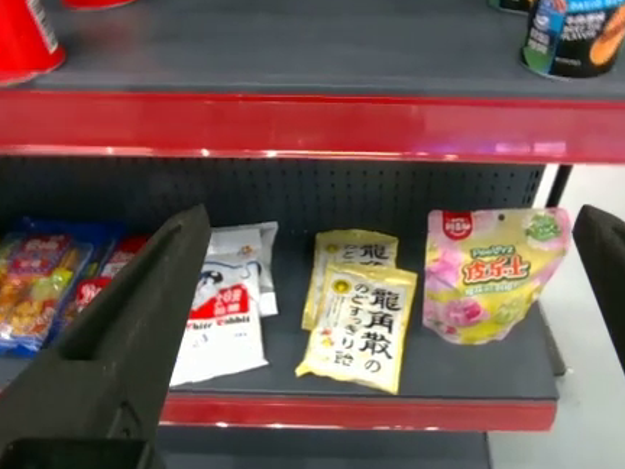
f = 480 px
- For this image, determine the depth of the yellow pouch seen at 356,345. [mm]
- 630mm
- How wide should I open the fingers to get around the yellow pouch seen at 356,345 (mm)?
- 120mm
